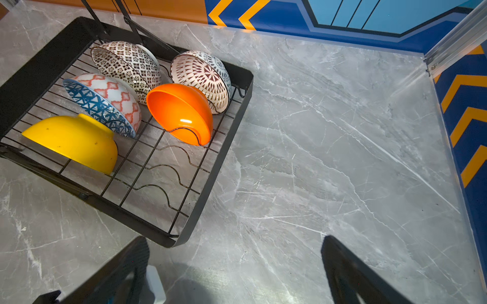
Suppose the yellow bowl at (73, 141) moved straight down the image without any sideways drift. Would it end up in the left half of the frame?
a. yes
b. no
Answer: a
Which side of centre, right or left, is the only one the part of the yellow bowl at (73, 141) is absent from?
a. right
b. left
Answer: a
